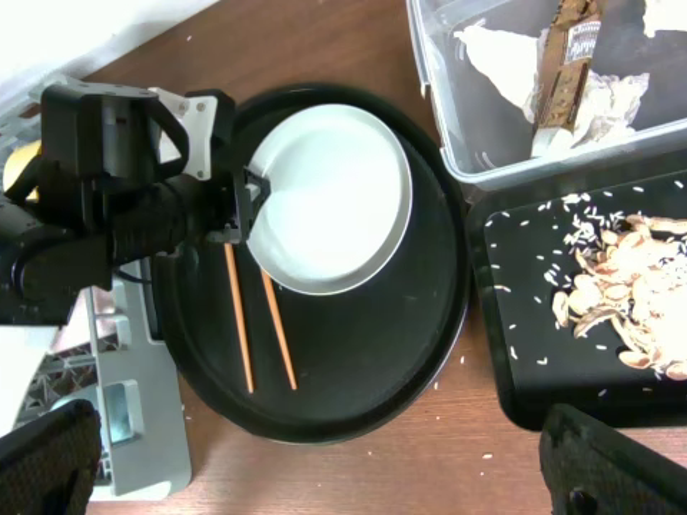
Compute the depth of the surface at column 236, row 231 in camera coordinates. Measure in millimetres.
396 mm

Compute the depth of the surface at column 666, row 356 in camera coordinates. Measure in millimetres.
355 mm

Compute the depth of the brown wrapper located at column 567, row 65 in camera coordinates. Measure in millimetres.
358 mm

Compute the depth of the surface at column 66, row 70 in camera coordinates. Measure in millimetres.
619 mm

